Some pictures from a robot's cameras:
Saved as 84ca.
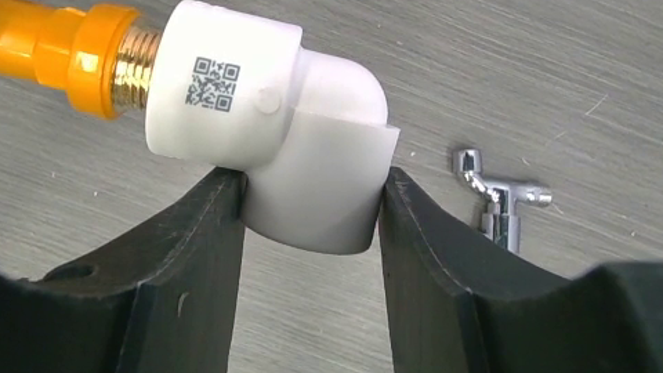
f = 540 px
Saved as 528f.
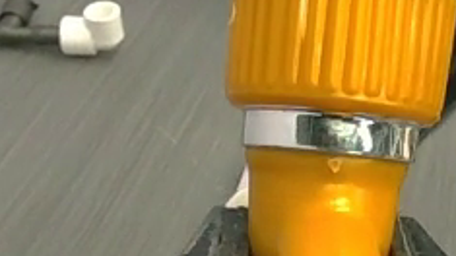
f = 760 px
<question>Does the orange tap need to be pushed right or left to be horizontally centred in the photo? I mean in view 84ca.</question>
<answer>Right</answer>
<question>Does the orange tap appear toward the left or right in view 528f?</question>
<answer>Right</answer>
